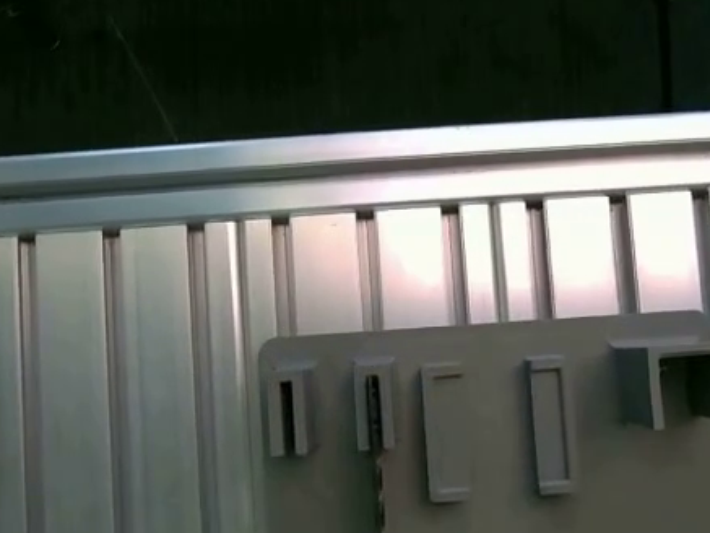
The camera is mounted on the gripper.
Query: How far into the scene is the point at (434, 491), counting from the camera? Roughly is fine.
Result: 27 centimetres
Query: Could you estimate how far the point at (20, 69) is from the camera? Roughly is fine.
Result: 117 centimetres
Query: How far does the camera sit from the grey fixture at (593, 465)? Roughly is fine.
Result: 27 centimetres
